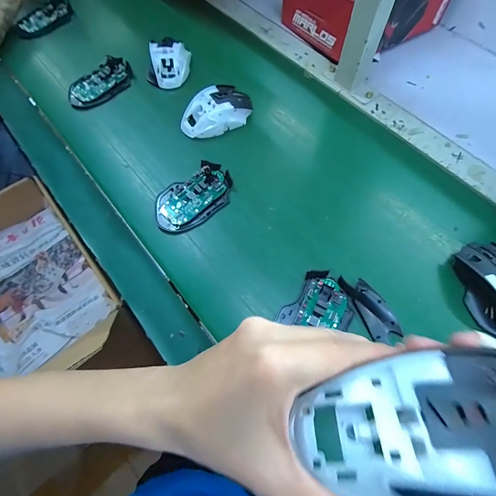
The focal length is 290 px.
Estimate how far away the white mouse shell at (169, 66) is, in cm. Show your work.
Endpoints: (169, 37), (169, 90)
Actual span ≈ 8.9 cm
Span in the image = 90 − 37 = 53 px
Distance from the camera = focal length × actual span / span in the image = 290 × 8.9 / 53 = 48.7 cm
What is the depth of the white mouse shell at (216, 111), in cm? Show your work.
Endpoints: (180, 128), (250, 99)
Actual span ≈ 11.7 cm
Span in the image = √((250 − 180)² + (128 − 99)²) = 76 px
Distance from the camera = focal length × actual span / span in the image = 290 × 11.7 / 76 = 44.6 cm
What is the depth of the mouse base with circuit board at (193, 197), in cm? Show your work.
Endpoints: (157, 226), (228, 171)
Actual span ≈ 12.1 cm
Span in the image = √((228 − 157)² + (226 − 171)²) = 90 px
Distance from the camera = focal length × actual span / span in the image = 290 × 12.1 / 90 = 39.0 cm
